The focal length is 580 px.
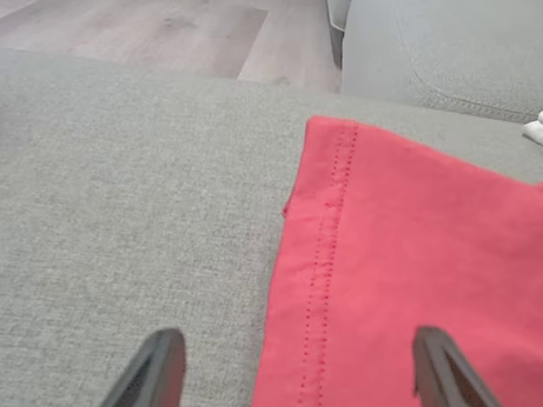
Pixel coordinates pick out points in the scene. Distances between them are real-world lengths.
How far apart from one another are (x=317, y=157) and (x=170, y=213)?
7.1 cm

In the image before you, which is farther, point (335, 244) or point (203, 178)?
point (203, 178)

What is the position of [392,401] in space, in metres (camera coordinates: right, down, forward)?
(0.032, 0.052, 0.144)

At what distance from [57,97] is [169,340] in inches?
11.13

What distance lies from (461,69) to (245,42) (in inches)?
52.95

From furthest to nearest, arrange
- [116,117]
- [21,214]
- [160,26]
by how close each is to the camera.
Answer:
[160,26], [116,117], [21,214]

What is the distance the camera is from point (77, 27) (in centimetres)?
180.8

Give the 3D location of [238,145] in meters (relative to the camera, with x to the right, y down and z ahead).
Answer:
(-0.017, -0.029, 0.307)

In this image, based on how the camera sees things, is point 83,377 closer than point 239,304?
Yes

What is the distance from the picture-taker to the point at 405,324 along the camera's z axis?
160 mm

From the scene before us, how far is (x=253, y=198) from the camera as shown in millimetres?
258

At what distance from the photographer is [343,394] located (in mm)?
144

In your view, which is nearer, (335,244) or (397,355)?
(397,355)

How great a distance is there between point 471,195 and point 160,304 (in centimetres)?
11.0

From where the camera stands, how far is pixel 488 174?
198mm

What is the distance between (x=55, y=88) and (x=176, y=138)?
0.101m

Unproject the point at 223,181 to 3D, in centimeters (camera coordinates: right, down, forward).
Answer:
(-2.2, -0.9, 26.9)

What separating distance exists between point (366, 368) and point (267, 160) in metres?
0.159

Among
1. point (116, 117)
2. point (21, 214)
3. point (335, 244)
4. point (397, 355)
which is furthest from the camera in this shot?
point (116, 117)

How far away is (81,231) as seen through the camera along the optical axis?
225 mm

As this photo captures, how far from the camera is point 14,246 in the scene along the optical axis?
212 millimetres

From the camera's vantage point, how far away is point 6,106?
1.063 feet

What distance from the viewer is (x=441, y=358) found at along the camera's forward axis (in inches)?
3.66
